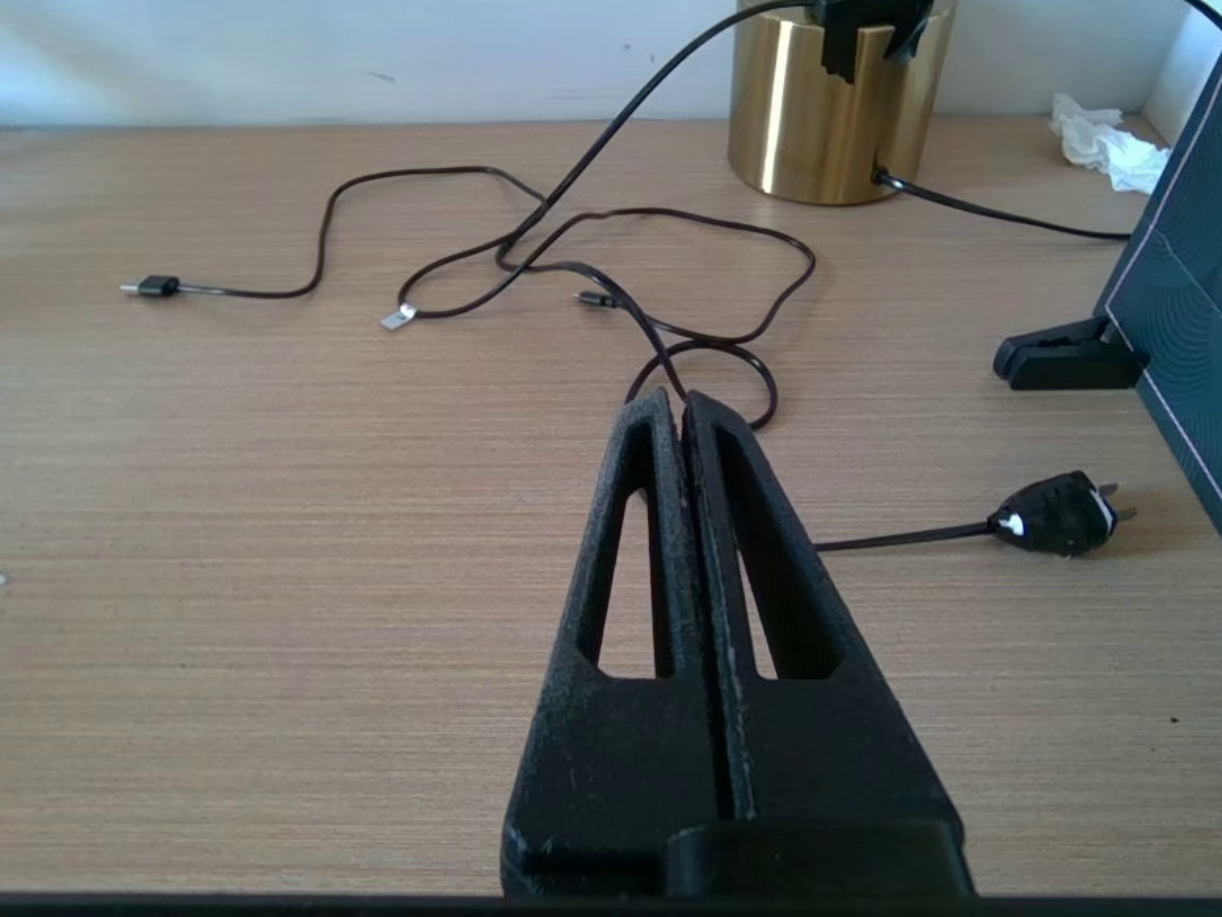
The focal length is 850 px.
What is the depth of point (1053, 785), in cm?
28.4
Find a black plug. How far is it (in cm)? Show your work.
Pixel: (1054, 518)
Endpoints: (1043, 480), (1076, 555)
Size in the image = sqrt((1076 - 1043)^2 + (555 - 480)^2) = 82 px
Real size ≈ 3.2 cm
Depth = focal length * real size / size in the image = 850 * 3.2 / 82 = 33.2 cm
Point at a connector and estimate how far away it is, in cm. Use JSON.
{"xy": [157, 285], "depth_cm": 46.7}
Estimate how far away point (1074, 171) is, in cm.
54.1
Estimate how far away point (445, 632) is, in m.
0.324
